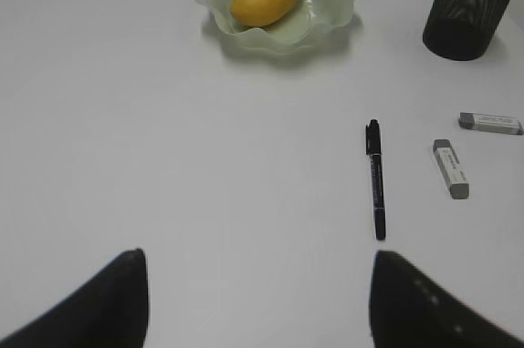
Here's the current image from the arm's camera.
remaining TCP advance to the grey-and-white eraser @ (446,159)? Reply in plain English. 12.4 in.
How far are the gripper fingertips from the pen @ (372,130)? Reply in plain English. Close to 14.8 in.
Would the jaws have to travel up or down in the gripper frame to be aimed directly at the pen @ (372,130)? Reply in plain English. In the gripper's own frame, the vertical direction toward the pen @ (372,130) is down.
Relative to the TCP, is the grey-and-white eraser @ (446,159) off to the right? yes
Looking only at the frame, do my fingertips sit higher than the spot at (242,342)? Yes.
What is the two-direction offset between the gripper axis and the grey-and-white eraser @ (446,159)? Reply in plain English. You'd move 7.5 in to the right and 3.2 in down.
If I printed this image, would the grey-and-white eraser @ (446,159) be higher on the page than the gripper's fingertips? Yes.
